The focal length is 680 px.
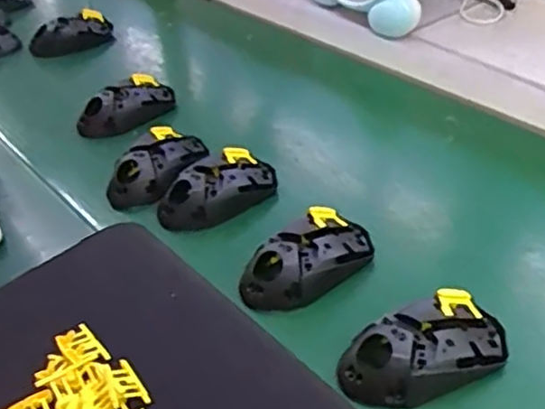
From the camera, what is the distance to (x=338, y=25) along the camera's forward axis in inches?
38.42

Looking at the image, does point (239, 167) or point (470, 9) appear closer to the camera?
point (239, 167)

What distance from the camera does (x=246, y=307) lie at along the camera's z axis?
52.6 centimetres

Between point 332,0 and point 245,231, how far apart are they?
524mm

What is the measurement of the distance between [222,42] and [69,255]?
0.557m

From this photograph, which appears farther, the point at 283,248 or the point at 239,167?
the point at 239,167

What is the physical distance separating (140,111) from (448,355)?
479 mm

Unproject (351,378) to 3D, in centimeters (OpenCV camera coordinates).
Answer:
(5.3, 11.8, 45.4)

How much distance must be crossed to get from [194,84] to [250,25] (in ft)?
0.711

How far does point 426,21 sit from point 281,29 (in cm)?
20.1

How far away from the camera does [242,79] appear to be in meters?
1.136

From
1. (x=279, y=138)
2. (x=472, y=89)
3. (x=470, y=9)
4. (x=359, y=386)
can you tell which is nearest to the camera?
(x=359, y=386)

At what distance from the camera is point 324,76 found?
3.379ft

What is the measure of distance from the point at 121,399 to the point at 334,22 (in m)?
0.693

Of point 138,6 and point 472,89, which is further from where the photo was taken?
point 138,6

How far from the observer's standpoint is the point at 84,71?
38.06 inches

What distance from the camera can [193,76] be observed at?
115.8cm

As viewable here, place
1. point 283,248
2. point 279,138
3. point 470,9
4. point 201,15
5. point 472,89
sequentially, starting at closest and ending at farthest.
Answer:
point 283,248, point 472,89, point 470,9, point 201,15, point 279,138

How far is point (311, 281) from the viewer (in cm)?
52.8

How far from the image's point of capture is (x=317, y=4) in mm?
1027

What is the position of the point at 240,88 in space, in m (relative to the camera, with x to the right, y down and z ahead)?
(-0.054, -0.196, 1.158)

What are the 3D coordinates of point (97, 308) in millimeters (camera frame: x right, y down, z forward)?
(-139, 82, 535)

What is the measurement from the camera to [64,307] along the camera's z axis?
0.541 metres
